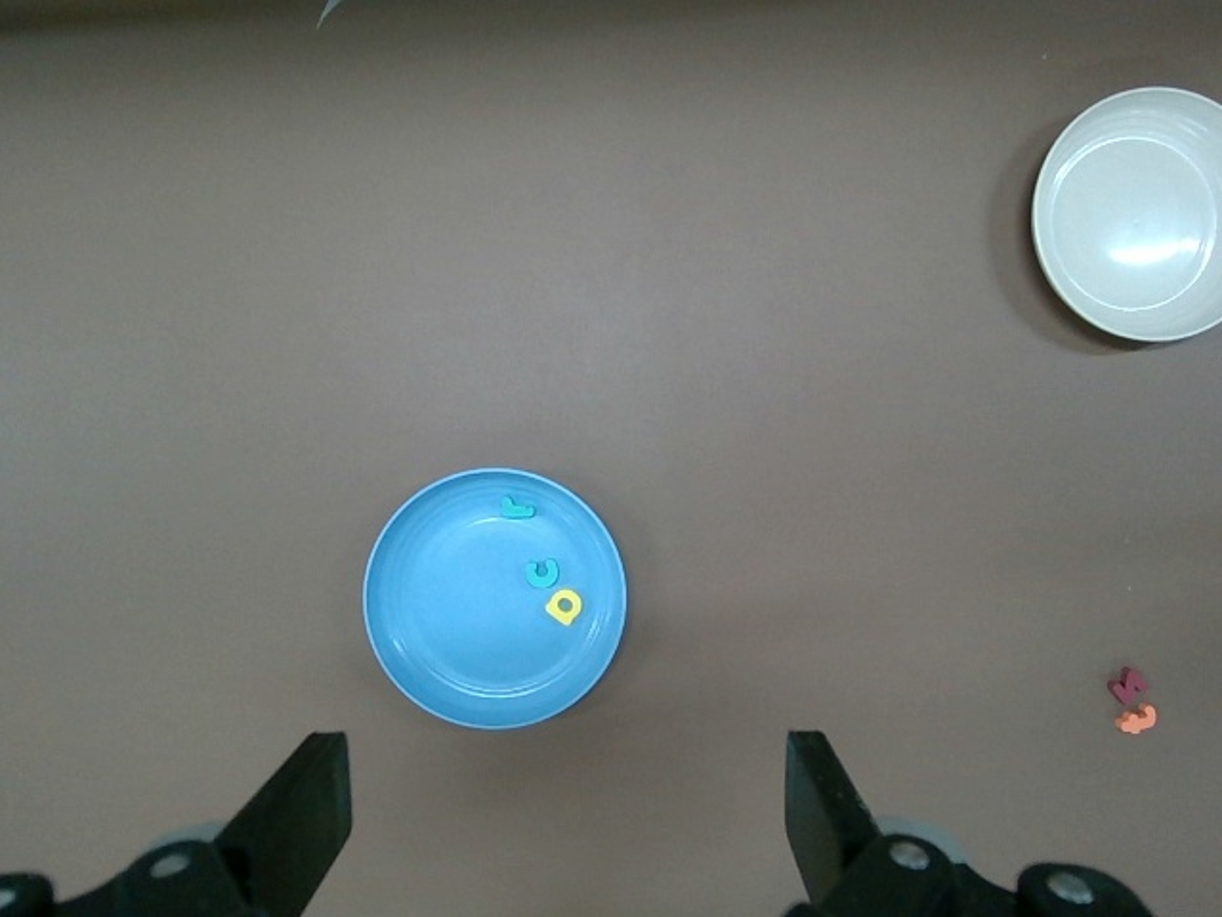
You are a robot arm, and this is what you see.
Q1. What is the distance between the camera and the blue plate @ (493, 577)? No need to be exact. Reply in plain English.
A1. Relative to the camera, the blue plate @ (493, 577) sits at a depth of 58 centimeters.

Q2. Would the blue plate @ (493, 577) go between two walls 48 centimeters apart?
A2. yes

